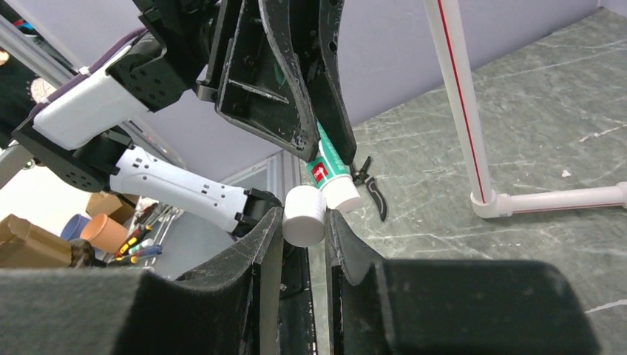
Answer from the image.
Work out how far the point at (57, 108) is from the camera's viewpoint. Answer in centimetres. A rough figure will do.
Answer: Roughly 37 cm from the viewpoint.
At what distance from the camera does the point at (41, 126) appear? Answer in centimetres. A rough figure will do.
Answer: It's 38 cm away.
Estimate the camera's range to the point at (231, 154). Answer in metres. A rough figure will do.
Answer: I'd say 0.83 m.
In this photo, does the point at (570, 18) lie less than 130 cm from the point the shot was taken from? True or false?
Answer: true
